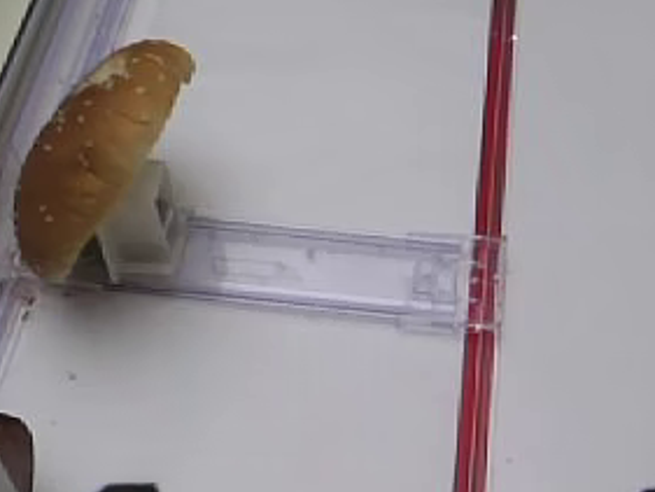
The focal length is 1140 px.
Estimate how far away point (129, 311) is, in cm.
39.5
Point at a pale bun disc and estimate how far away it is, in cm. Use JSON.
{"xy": [85, 157], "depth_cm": 34.0}
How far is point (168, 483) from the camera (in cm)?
35.8
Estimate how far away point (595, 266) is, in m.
0.41
